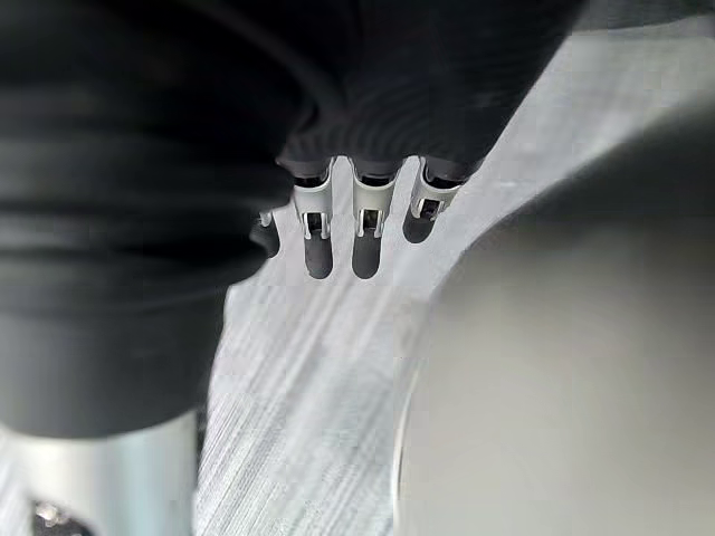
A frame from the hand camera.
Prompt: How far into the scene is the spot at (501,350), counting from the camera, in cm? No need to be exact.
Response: 17 cm

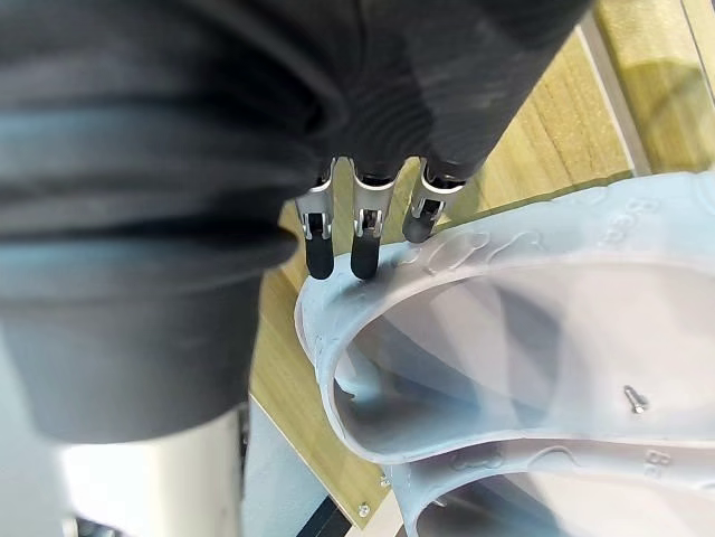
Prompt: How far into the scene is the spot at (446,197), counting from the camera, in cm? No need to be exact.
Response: 12 cm

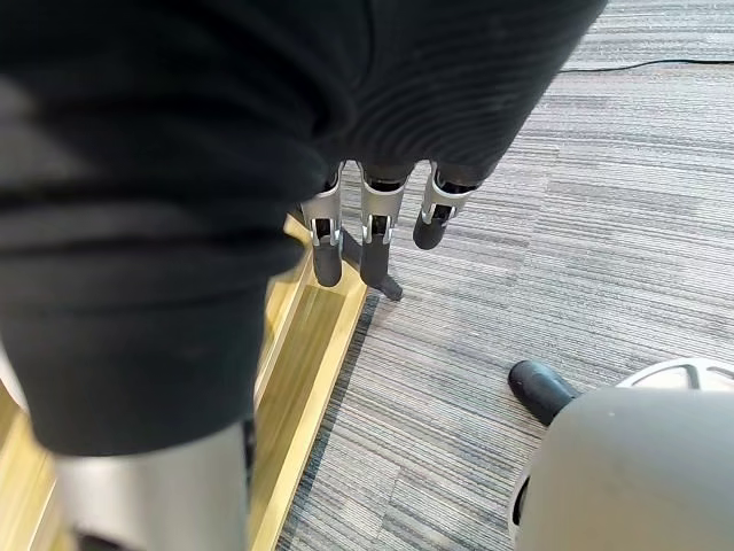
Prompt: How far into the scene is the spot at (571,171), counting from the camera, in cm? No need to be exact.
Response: 56 cm

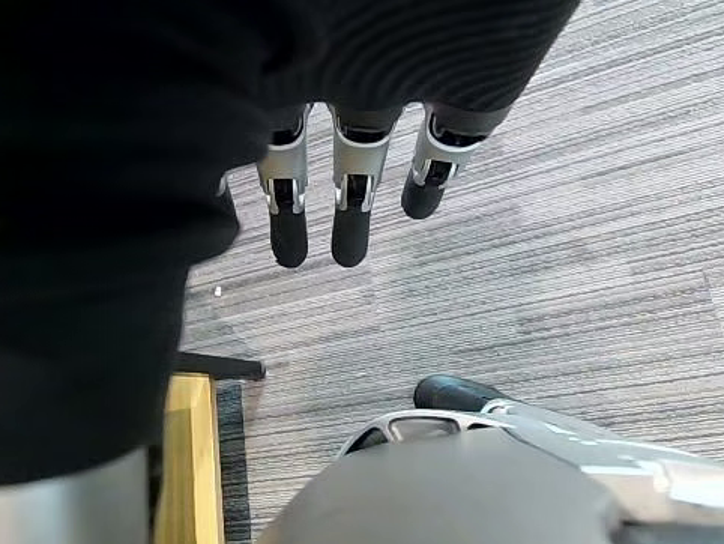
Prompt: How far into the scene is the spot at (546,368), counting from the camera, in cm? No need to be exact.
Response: 53 cm

